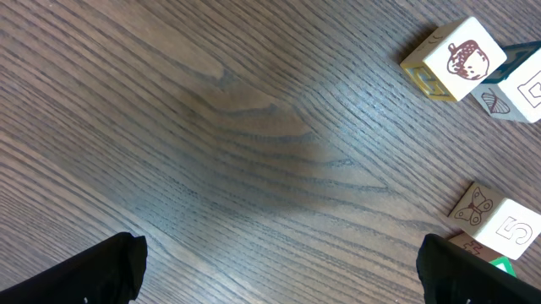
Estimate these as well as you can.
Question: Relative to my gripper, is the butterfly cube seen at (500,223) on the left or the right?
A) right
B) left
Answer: A

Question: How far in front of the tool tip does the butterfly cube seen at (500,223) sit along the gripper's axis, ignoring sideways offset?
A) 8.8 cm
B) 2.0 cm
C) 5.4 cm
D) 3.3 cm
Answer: C

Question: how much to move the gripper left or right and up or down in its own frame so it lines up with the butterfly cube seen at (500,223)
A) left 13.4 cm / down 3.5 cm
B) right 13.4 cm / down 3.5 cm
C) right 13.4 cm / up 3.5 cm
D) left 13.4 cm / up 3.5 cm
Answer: B

